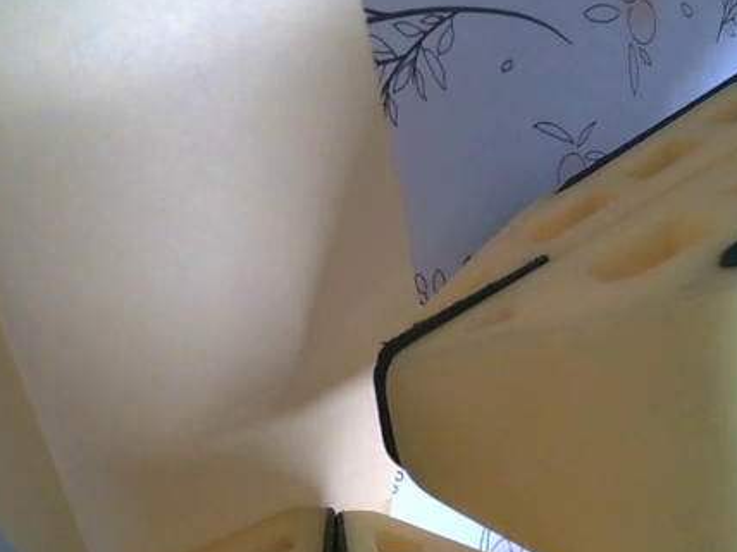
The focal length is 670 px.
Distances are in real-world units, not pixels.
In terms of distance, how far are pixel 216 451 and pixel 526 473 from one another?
0.132ft

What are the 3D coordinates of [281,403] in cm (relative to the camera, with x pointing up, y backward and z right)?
(-1.7, -8.9, -1.2)

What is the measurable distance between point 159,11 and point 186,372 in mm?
42

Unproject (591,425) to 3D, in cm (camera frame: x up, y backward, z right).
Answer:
(-1.2, -5.6, 1.8)

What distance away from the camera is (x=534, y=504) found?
63 millimetres

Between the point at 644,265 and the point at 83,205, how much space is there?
5.7 cm

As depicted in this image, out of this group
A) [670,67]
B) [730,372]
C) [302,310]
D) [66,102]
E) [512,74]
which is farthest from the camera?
[670,67]

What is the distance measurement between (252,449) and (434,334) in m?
0.032

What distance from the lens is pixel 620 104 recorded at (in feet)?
0.449

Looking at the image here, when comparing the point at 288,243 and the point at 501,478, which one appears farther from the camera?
the point at 288,243

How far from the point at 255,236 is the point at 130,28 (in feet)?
0.090

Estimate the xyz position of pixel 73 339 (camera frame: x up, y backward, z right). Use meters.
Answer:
(-0.007, -0.072, -0.033)

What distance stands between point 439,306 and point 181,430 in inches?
1.38

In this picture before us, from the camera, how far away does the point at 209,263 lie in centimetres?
8.0

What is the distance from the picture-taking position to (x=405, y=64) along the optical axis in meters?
0.102

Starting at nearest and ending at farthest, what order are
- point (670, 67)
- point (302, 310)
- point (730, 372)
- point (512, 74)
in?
point (730, 372)
point (302, 310)
point (512, 74)
point (670, 67)

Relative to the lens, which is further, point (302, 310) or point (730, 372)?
point (302, 310)

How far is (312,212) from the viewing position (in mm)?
89

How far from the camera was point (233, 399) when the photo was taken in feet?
0.277

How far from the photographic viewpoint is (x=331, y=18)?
0.088 metres

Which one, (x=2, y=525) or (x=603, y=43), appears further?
(x=603, y=43)

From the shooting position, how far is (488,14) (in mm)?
112

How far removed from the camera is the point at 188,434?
0.267 ft
